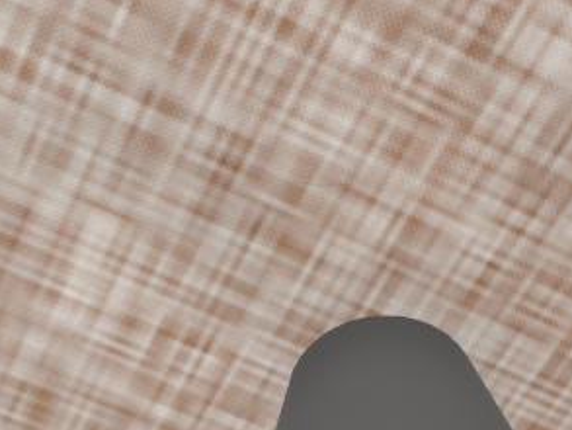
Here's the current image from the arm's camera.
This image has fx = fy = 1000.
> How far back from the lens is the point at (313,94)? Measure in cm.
Approximately 27.6 centimeters.
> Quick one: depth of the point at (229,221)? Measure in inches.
It's about 11.5 inches away.
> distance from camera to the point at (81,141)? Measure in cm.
I'd estimate 28.2 centimeters.
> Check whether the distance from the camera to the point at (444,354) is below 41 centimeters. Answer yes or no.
yes
